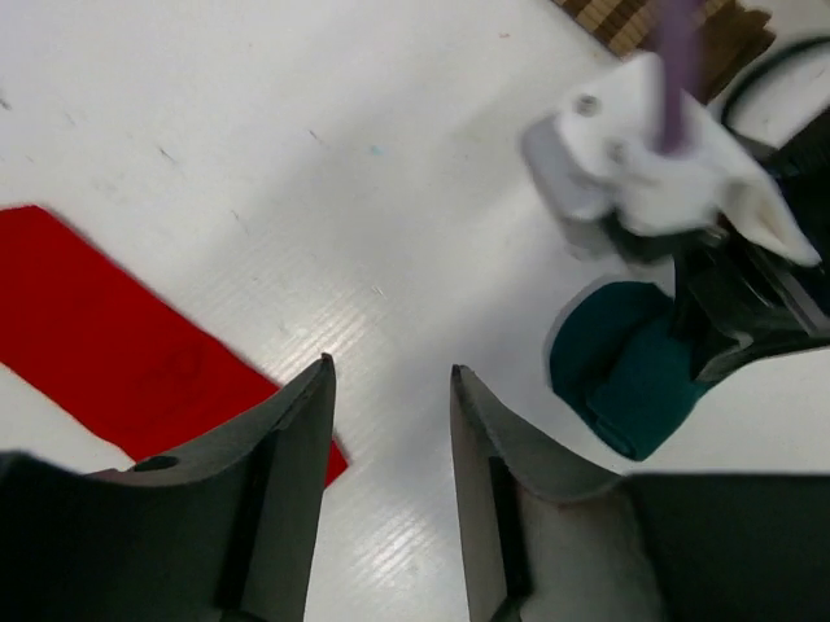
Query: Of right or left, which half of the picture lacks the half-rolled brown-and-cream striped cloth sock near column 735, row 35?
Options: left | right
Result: left
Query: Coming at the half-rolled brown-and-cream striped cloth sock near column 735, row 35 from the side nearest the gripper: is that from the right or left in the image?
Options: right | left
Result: left
